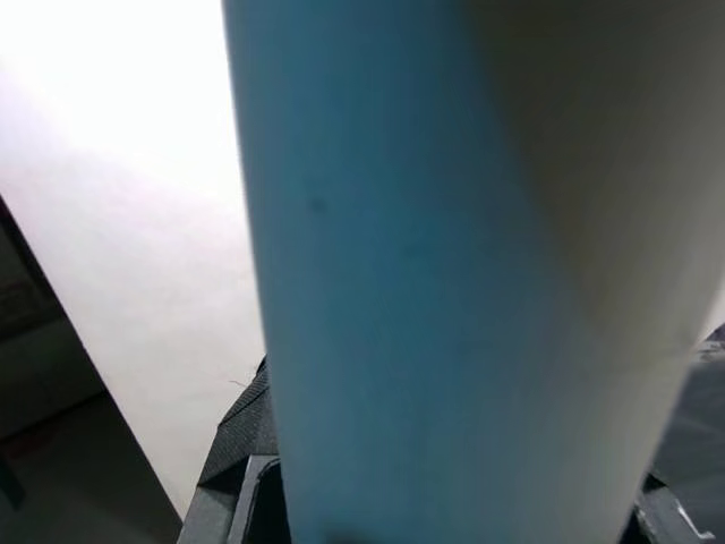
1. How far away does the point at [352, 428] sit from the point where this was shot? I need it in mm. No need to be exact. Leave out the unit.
57
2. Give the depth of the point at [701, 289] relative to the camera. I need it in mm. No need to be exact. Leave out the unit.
53
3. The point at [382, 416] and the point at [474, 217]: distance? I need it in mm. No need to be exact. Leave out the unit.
27
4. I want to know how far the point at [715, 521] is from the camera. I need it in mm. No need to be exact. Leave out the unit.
63
